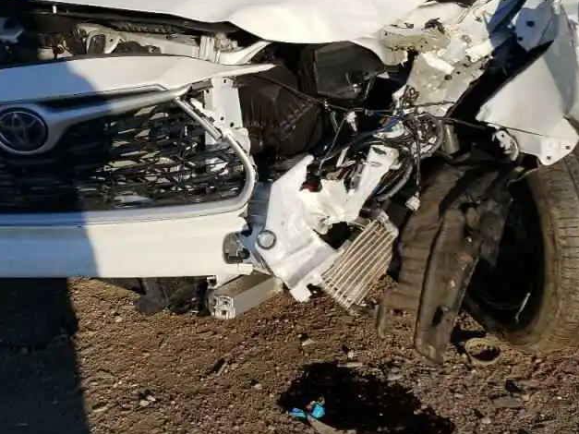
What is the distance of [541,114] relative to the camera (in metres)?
2.79

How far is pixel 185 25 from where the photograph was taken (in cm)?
259

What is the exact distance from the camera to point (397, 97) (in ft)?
9.42

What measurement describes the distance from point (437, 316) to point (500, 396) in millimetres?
443

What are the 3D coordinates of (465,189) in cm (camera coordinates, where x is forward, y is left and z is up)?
(299, -57, 9)

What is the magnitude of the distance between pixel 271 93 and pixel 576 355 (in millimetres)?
1496

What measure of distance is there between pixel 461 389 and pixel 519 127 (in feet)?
3.12

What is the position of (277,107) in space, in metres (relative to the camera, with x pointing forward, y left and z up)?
(2.89, 0.04, 0.35)

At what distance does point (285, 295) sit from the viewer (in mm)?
3768

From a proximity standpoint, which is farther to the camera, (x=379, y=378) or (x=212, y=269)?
(x=379, y=378)

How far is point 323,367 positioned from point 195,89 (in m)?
1.21

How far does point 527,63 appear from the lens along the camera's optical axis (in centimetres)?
286

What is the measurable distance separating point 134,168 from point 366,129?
0.75m

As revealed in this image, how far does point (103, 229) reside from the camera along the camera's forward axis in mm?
2721

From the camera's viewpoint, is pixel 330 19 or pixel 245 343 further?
pixel 245 343

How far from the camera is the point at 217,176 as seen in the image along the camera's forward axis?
271 cm

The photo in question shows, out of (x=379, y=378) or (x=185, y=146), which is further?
(x=379, y=378)

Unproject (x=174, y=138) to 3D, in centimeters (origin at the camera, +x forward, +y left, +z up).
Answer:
(269, 35, 24)

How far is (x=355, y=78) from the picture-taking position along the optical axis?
9.67 feet

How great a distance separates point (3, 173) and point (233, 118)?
76cm

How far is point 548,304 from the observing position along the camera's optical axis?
10.2 feet
